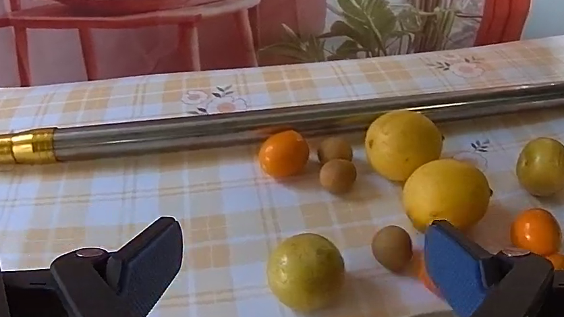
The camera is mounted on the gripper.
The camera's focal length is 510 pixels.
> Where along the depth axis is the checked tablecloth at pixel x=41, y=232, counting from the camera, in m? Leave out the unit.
0.339
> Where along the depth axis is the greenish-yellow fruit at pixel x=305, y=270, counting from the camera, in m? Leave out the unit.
0.280
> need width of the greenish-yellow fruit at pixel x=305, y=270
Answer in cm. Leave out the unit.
4.7
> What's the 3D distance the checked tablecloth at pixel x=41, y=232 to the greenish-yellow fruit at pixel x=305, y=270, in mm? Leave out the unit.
208
